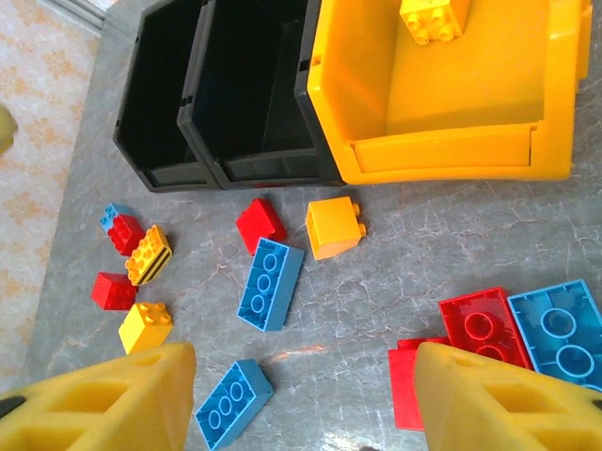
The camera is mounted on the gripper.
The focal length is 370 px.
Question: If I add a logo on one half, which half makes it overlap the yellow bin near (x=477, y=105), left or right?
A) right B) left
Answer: A)

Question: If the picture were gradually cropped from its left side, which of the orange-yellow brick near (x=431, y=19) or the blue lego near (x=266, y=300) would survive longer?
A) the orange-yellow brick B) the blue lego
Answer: A)

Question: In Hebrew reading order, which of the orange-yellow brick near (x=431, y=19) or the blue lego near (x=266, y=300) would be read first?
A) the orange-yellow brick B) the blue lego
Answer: A)

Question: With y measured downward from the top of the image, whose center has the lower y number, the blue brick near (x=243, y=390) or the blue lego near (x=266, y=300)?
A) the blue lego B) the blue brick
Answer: A)

